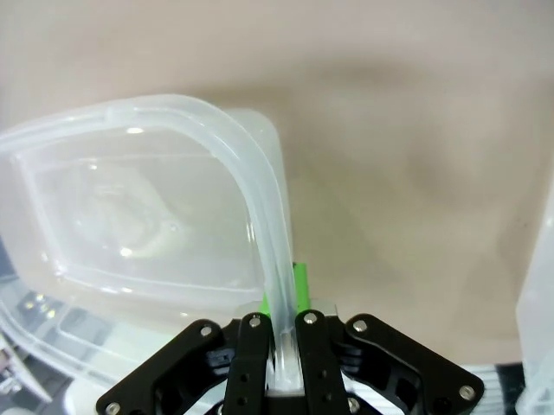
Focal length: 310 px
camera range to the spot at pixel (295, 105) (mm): 171
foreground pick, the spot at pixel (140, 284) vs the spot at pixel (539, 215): spot at pixel (539, 215)
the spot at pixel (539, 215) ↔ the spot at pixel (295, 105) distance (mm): 174
